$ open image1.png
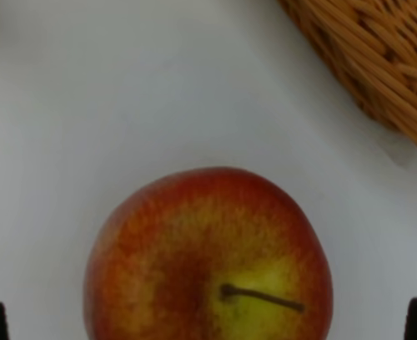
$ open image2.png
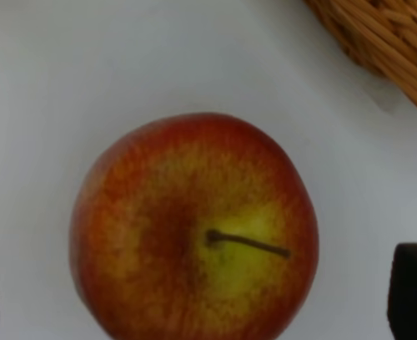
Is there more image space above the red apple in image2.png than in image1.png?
No

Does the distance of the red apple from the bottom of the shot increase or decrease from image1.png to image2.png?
Increase

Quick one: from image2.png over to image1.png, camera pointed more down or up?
Up

